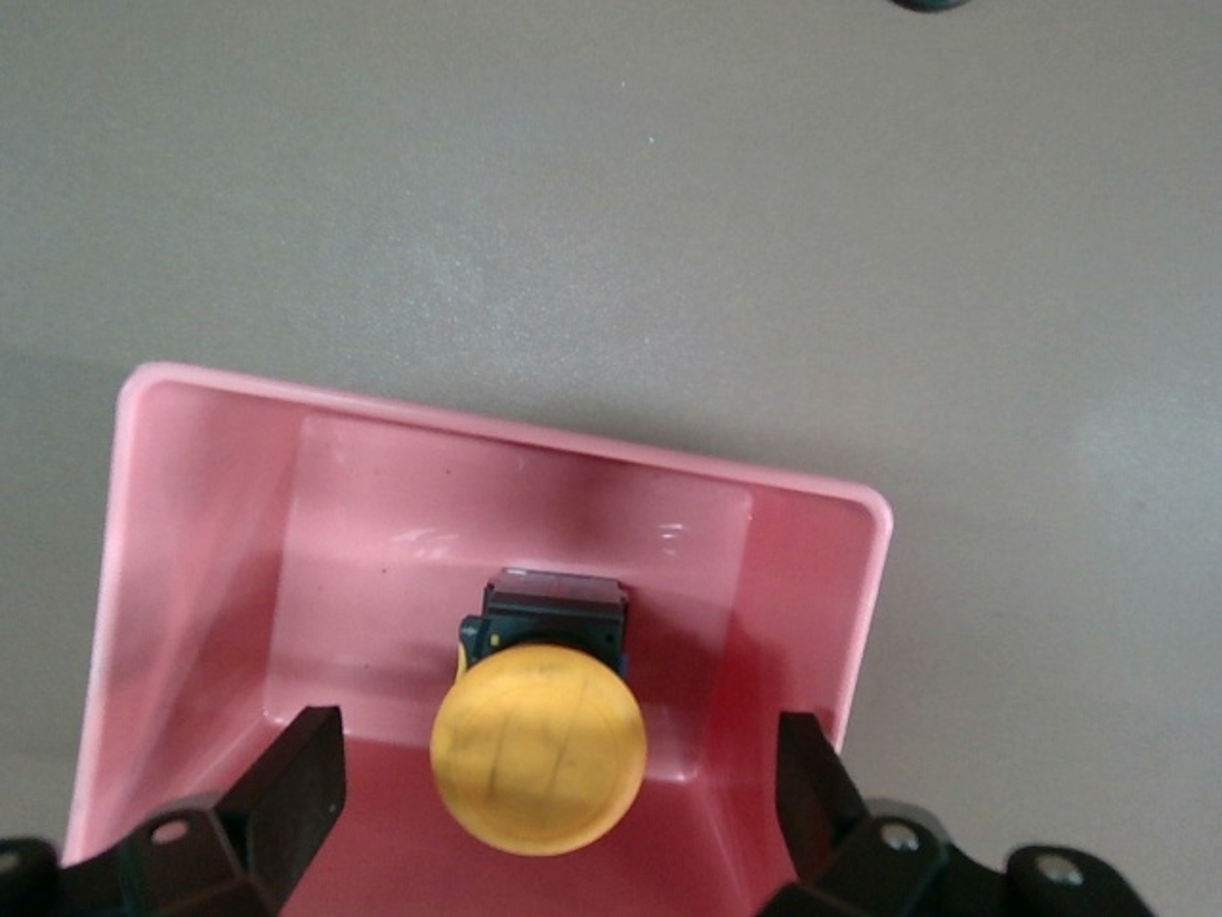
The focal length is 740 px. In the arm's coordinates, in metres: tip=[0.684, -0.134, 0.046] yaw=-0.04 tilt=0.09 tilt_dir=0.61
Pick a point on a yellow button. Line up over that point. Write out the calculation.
Yellow button: pixel (537, 746)
Going straight down, the gripper lands at: (567, 730)
Error right in the image ≈ -0.006 m
Error up in the image ≈ 0.013 m (measured in the arm's xy plane; from this camera angle, the point appears below the landing spot)
Image right, in the arm's axes = (cos(yaw), sin(yaw)) = (cos(-0.04), sin(-0.04)) = (0.999, -0.040)
Image up, in the arm's axes = (-sin(yaw), cos(yaw)) = (0.040, 0.999)
Move = error right * image right + error up * image up = -0.006 * (0.999, -0.040) + 0.013 * (0.040, 0.999) = (-0.005, 0.013) m
New position = tip + move = (0.684, -0.134) + (-0.005, 0.013) = (0.679, -0.121) m
Distance to move = sqrt((-0.005)^2 + 0.013^2) = 0.014 m
Lined up before the move (within 0.02 m)? 0.014 < 0.02, so yes
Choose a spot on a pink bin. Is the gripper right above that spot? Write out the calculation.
Pink bin: pixel (191, 495)
Going straight down, the gripper lands at: (567, 730)
Error right in the image ≈ -0.076 m
Error up in the image ≈ 0.055 m
Image right, in the arm's axes = (cos(yaw), sin(yaw)) = (cos(-0.04), sin(-0.04)) = (0.999, -0.040)
Image up, in the arm's axes = (-sin(yaw), cos(yaw)) = (0.040, 0.999)
Move = error right * image right + error up * image up = -0.076 * (0.999, -0.040) + 0.055 * (0.040, 0.999) = (-0.074, 0.058) m
New position = tip + move = (0.684, -0.134) + (-0.074, 0.058) = (0.610, -0.076) m
Distance to move = sqrt((-0.074)^2 + 0.058^2) = 0.094 m
Lined up (within 0.02 m)? 0.094 >= 0.02, so no
